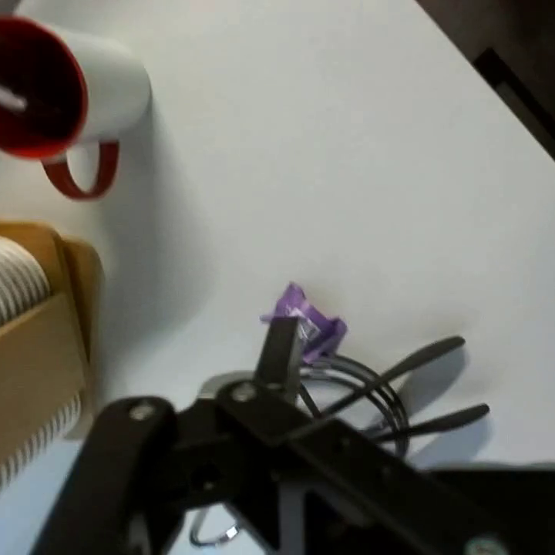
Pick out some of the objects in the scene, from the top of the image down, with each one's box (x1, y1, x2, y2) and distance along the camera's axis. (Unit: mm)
- black cable: [311, 355, 409, 429]; 522 mm
- metal utensil: [372, 404, 489, 442]; 525 mm

